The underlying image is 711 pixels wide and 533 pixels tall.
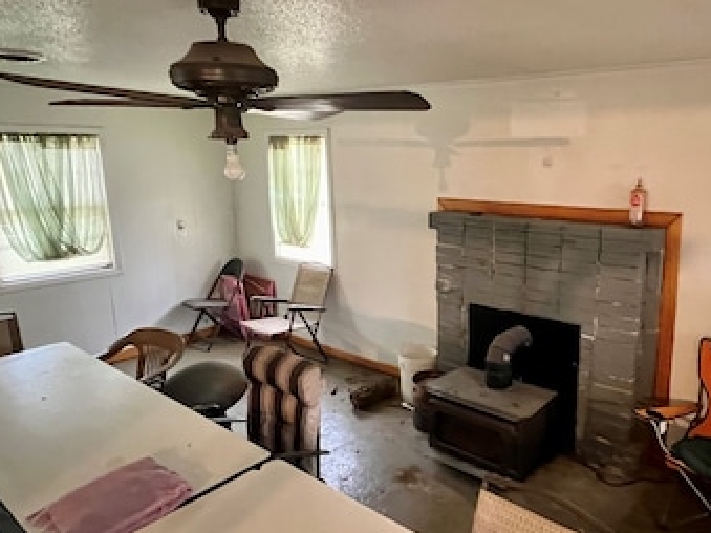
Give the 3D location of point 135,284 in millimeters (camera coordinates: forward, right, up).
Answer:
(5417, -1923, -163)

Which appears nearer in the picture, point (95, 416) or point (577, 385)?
point (95, 416)

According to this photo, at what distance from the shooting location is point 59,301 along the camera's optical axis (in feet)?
16.5

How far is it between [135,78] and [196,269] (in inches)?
92.4

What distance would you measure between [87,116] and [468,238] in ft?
11.1

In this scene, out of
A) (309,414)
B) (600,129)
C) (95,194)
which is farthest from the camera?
(95,194)

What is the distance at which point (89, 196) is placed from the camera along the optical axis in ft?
16.8

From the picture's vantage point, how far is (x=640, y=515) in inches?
100

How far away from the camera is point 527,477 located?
9.65 ft

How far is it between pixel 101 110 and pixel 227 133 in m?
3.38

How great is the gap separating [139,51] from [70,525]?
6.83 ft

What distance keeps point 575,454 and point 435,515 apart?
3.23 ft

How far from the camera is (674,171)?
8.51ft

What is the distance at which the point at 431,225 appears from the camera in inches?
147

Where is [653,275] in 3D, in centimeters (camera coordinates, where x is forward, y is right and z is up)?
(268, 166, -5)

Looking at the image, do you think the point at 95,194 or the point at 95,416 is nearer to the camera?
the point at 95,416

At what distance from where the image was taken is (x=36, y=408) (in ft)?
8.59

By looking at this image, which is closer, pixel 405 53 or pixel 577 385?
pixel 405 53

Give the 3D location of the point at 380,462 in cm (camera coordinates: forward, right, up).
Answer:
(333, 20, -121)

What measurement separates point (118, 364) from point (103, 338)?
0.26 m

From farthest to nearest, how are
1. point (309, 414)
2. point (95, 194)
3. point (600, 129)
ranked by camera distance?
point (95, 194) > point (600, 129) > point (309, 414)

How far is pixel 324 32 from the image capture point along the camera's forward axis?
85.6 inches

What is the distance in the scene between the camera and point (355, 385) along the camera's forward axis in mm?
4469
